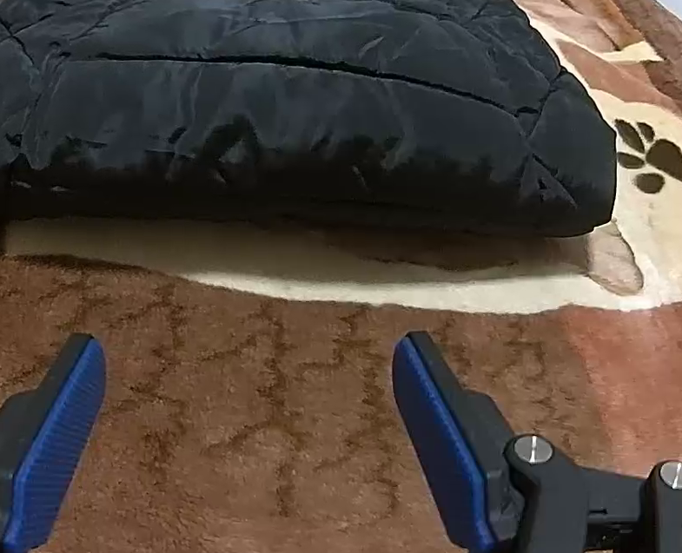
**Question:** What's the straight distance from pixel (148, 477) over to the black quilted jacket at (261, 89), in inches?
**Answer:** About 8.3 inches, straight-line.

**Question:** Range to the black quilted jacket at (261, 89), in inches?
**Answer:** It's roughly 11.0 inches from the lens.

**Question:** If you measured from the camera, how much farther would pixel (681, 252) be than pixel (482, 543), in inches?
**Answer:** It's 14.6 inches farther away.

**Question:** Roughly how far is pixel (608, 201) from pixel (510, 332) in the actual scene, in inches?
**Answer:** Looks like 5.2 inches.

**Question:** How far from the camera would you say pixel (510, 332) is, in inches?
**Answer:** Somewhere near 13.6 inches.

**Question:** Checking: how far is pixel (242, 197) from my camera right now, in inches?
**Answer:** Close to 11.6 inches.

